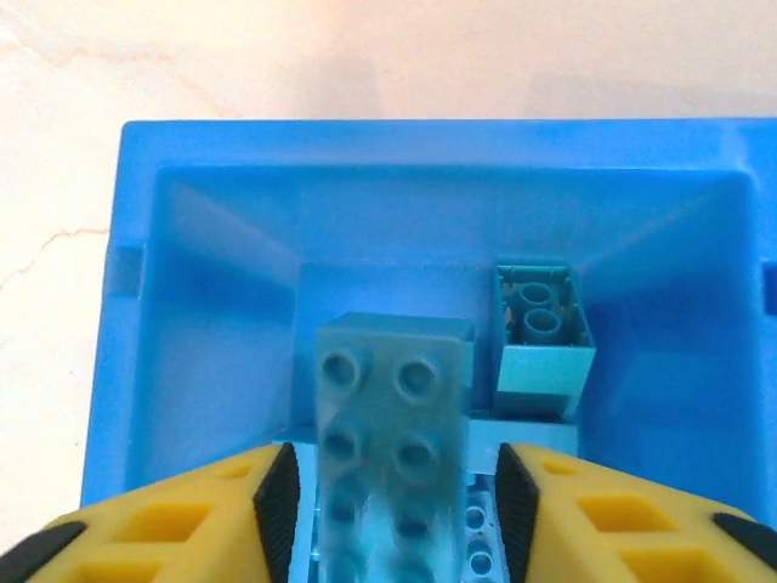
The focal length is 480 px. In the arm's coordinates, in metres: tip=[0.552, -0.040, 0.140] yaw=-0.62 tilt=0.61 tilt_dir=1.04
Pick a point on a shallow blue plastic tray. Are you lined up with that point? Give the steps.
Shallow blue plastic tray: pixel (257, 231)
Where the gripper would land, going straight down: (400, 456)
Error right in the image ≈ -0.048 m
Error up in the image ≈ 0.065 m
Image right, in the arm's axes = (cos(yaw), sin(yaw)) = (cos(-0.62), sin(-0.62)) = (0.814, -0.581)
Image up, in the arm's axes = (-sin(yaw), cos(yaw)) = (0.581, 0.814)
Move = error right · image right + error up · image up = -0.048 · (0.814, -0.581) + 0.065 · (0.581, 0.814) = (-0.001, 0.081) m
Goal = tip + move = (0.552, -0.040) + (-0.001, 0.081) = (0.551, 0.041) m
Distance to move = √((-0.001)² + 0.081²) = 0.081 m
Lined up (within 0.02 m)? 0.081 ≥ 0.02, so no
